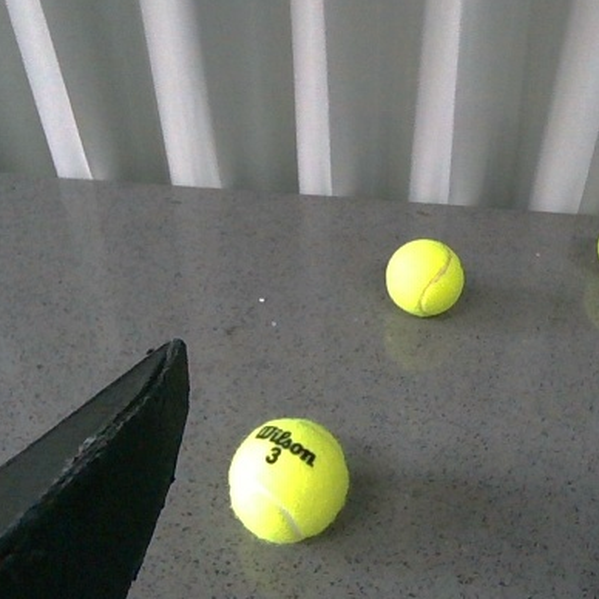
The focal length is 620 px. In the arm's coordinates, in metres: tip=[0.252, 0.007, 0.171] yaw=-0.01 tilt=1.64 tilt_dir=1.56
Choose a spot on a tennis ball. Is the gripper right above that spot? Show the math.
Tennis ball: at (287, 479)
Where the gripper would land: below the picture
Error right in the picture ~ -0.052 m
Error up in the picture ~ 0.156 m
Picture right, in the arm's axes = (cos(yaw), sin(yaw)) = (cos(-0.01), sin(-0.01)) = (1.000, -0.010)
Picture up, in the arm's axes = (-sin(yaw), cos(yaw)) = (0.010, 1.000)
Move = error right * picture right + error up * picture up = -0.052 * (1.000, -0.010) + 0.156 * (0.010, 1.000) = (-0.050, 0.157) m
Goal = tip + move = (0.252, 0.007) + (-0.050, 0.157) = (0.202, 0.164) m
Distance to move = sqrt((-0.050)**2 + 0.157**2) = 0.165 m
Lined up (within 0.02 m)? 0.165 >= 0.02, so no
